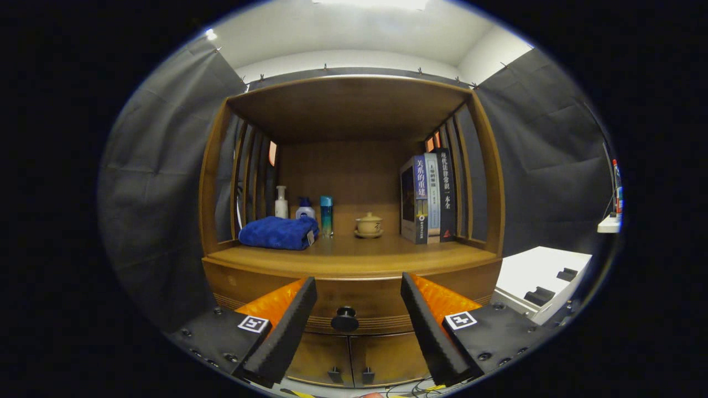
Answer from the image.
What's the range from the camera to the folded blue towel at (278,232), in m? 0.366
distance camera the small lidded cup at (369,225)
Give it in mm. 514
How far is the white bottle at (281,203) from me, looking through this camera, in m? 0.560
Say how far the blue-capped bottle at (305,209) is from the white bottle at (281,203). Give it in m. 0.089
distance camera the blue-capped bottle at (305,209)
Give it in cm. 55.2
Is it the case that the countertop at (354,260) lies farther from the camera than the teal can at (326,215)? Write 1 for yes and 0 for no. 0
